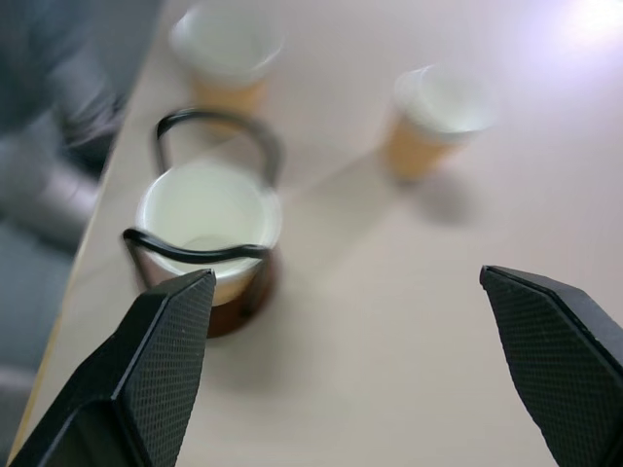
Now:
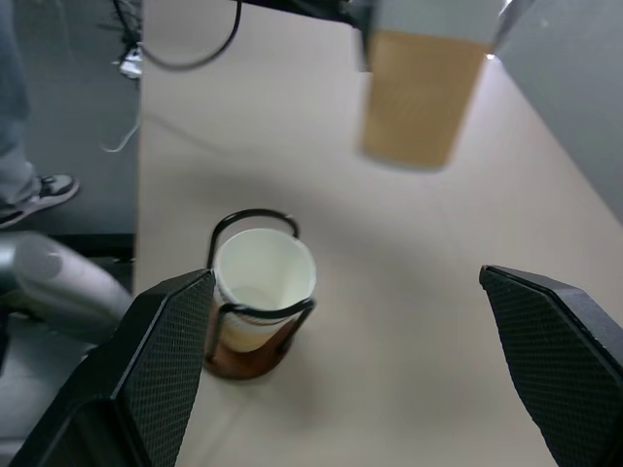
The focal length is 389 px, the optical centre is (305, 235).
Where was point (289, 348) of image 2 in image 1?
[264, 311]
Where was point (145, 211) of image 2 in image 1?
[135, 124]
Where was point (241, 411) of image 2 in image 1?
hidden
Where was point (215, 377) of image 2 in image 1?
hidden
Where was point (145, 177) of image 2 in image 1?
[145, 87]
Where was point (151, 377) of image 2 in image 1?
on the gripper
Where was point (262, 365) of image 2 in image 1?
[223, 323]
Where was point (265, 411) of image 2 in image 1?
[214, 378]
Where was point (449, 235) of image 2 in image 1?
[510, 214]
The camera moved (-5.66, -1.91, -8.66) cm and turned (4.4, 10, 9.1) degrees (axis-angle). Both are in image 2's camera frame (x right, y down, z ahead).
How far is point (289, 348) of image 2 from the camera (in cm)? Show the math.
Match in image 1: (264, 311)
Lens distortion: small
With the camera's turn undone = (264, 311) rotated by (-4.4, -10, -9.1) degrees = (208, 357)
Disparity in x = 208 − 289 = -81 px
Pixels from centre = 208 − 305 = -97 px
Depth = (focal length × move right − pixels from centre × move ahead) ÷ disparity = (389 × (-5.66) − (-97) × (-8.66)) ÷ (-81) = (-2201.74 − 840.02) ÷ (-81) = -3041.76 ÷ (-81) = 37.6 cm
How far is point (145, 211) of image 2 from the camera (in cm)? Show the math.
Match in image 1: (135, 124)
Lens distortion: small
With the camera's turn undone = (135, 124) rotated by (-4.4, -10, -9.1) degrees = (36, 182)
Disparity in x = 36 − 145 = -109 px
Pixels from centre = 36 − 305 = -269 px
Depth = (focal length × move right − pixels from centre × move ahead) ÷ disparity = (389 × (-5.66) − (-269) × (-8.66)) ÷ (-109) = (-2201.74 − 2329.54) ÷ (-109) = -4531.28 ÷ (-109) = 41.6 cm
